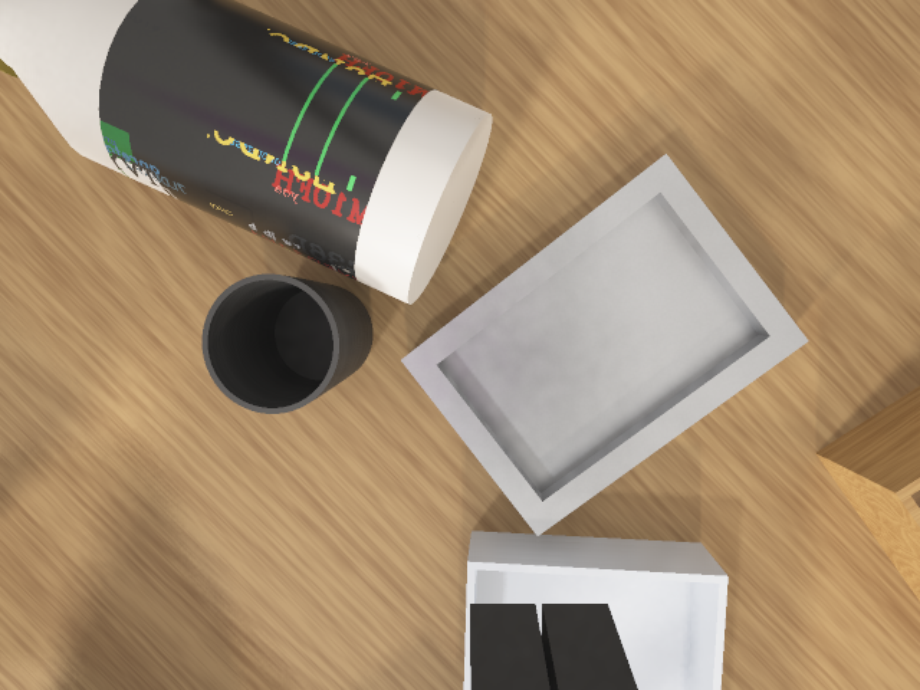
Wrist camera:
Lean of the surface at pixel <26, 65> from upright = 49 degrees
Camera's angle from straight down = 6 degrees
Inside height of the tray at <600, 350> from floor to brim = 0.008m
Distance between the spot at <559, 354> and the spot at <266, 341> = 0.090m
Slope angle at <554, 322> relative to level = 0 degrees
